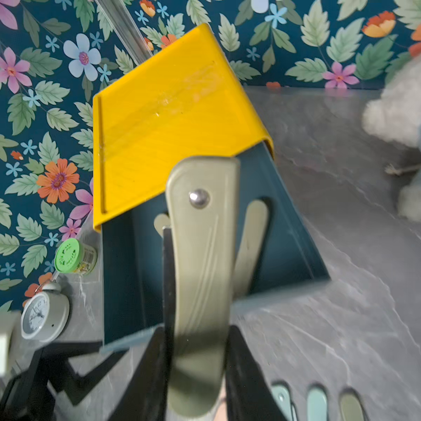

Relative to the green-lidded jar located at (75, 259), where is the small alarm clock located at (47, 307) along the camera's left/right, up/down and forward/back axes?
5.0 cm to the left, 8.6 cm down, 1.2 cm back.

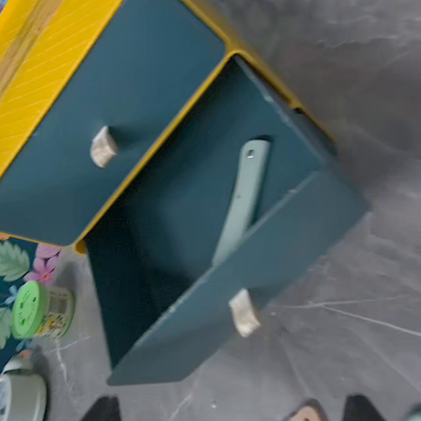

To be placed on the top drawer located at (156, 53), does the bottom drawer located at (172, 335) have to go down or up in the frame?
Up.

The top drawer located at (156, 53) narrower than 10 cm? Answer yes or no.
Yes.

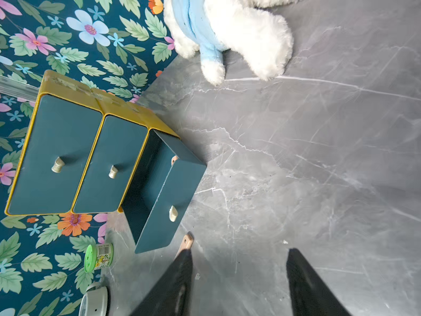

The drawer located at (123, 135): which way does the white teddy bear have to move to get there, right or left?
Left.

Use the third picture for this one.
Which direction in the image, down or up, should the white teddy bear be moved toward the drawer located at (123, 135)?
Down.

